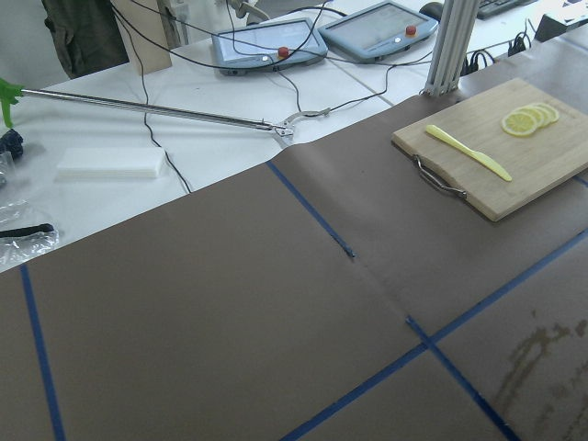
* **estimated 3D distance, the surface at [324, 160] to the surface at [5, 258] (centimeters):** 56.1
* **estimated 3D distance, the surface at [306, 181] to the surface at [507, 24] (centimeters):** 98.5
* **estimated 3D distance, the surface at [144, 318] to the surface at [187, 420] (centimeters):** 14.5
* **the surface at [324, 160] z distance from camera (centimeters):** 73.8
